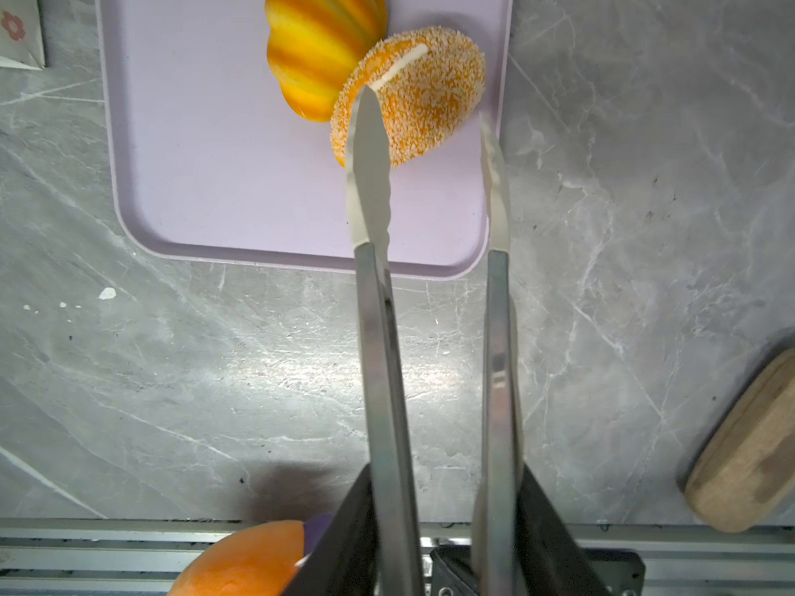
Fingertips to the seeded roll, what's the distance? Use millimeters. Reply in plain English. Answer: I estimate 184 millimeters.
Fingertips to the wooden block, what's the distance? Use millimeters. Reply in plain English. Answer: I estimate 314 millimeters.
